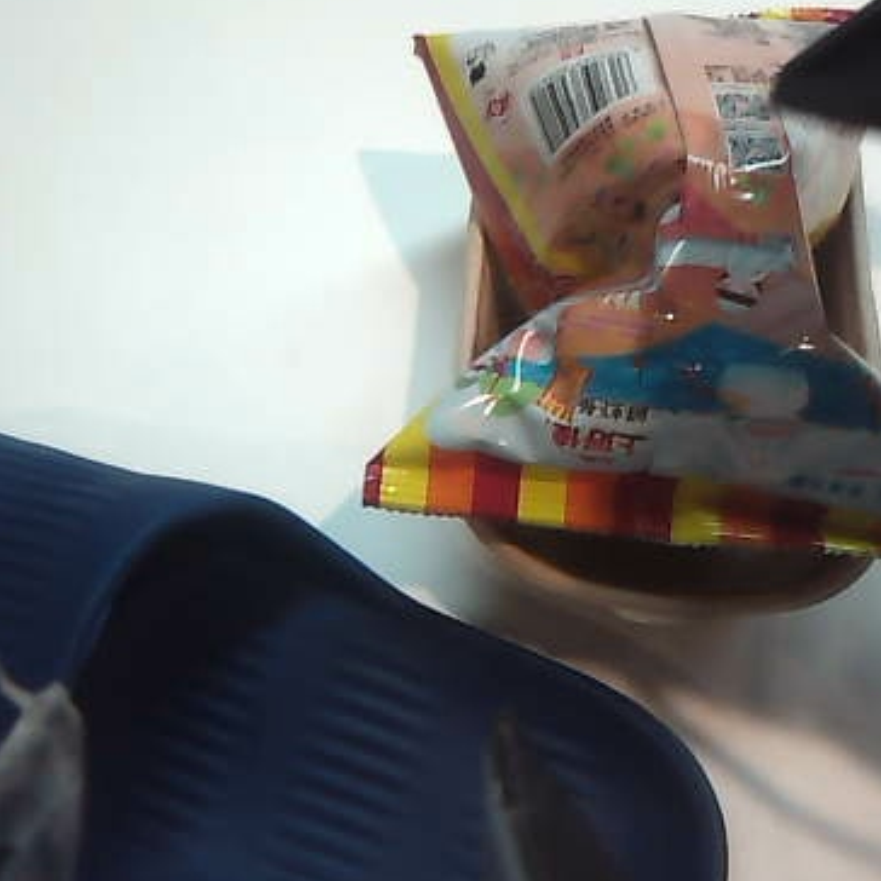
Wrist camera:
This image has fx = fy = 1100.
<question>For a person standing where the camera is and facing the same way, which hand, left or right, is nearer to the blue slipper at (291, 722)?</question>
<answer>Left</answer>
<question>As seen from the camera, a string stretched from the gripper to the plastic packet at (678, 400) would run in which direction, right or left?</question>
<answer>Right</answer>
